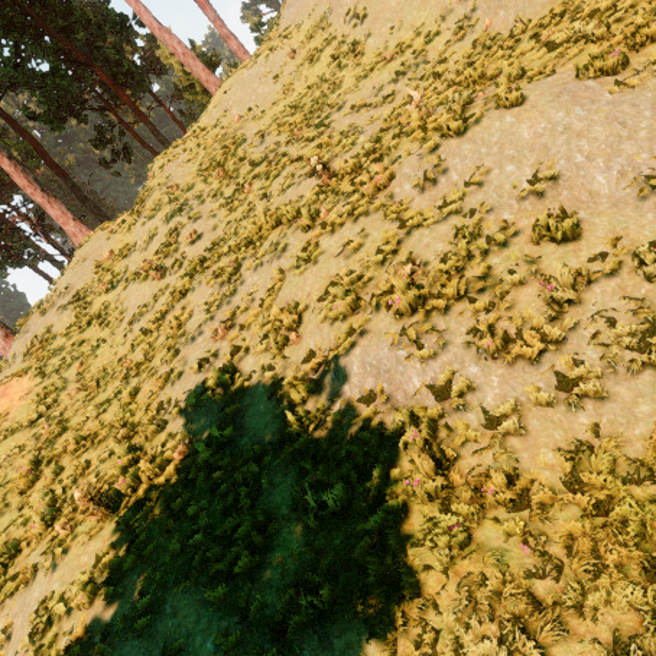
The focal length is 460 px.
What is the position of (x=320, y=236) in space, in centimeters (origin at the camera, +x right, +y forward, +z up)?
(-19, 1030, 199)

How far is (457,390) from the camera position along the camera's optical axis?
244 inches

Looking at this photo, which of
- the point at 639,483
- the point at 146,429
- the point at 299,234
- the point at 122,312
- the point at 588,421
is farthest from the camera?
the point at 122,312

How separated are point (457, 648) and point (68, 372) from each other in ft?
47.3

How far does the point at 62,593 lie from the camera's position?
7406 mm

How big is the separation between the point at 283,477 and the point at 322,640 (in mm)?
2363

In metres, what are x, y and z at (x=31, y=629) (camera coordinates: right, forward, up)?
(-4.96, 7.30, -5.03)

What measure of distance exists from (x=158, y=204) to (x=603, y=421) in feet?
55.8

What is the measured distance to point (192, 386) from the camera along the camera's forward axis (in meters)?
9.87

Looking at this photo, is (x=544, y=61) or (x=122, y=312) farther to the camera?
(x=122, y=312)

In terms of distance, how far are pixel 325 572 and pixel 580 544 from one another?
2783 mm

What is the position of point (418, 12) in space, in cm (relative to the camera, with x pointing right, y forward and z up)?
(291, 1583, 1025)

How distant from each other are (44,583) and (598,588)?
8883 millimetres

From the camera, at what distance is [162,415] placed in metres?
10.1

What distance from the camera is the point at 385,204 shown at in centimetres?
959

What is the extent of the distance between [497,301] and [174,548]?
5997 millimetres

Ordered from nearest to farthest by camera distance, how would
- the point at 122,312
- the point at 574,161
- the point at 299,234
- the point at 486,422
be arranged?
the point at 486,422 < the point at 574,161 < the point at 299,234 < the point at 122,312

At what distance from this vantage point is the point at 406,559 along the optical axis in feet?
16.8

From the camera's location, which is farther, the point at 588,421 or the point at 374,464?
the point at 374,464

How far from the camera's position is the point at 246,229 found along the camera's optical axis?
13.8 m

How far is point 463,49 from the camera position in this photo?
13746mm

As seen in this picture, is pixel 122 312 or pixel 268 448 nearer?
pixel 268 448

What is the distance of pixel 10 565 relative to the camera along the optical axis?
932 centimetres
